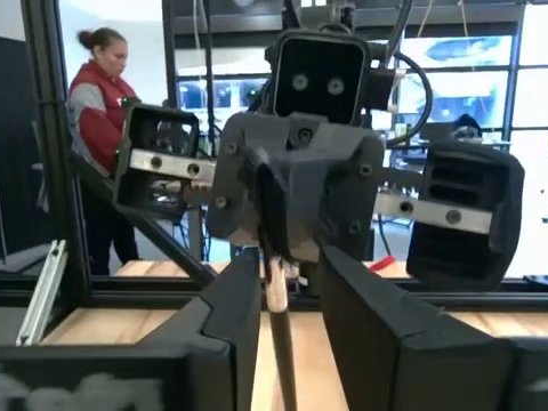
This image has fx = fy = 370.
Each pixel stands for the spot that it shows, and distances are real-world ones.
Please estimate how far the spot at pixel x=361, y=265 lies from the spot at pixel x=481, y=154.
0.094m.
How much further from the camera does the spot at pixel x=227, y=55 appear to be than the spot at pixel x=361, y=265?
3.695m.
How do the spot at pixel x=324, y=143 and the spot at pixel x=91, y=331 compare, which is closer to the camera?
The spot at pixel x=324, y=143.
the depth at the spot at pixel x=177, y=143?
0.182m.
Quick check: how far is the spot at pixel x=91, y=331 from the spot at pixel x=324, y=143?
0.470m.
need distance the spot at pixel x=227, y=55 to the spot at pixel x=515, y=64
3.069m.
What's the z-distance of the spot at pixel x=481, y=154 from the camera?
0.152m.
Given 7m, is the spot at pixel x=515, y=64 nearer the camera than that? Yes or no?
Yes.
